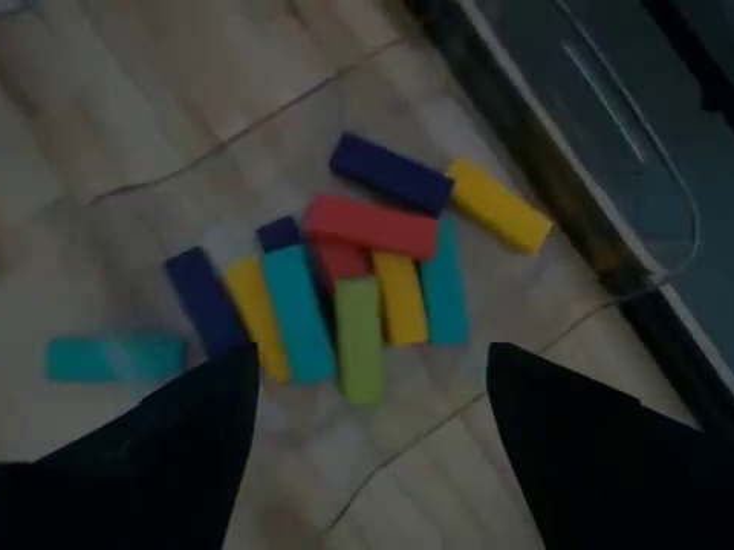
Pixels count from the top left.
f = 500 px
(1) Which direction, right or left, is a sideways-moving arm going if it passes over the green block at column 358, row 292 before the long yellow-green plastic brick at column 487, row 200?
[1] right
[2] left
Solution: [1] right
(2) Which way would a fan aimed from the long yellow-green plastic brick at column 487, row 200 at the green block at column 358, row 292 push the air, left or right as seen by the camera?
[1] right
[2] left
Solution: [2] left
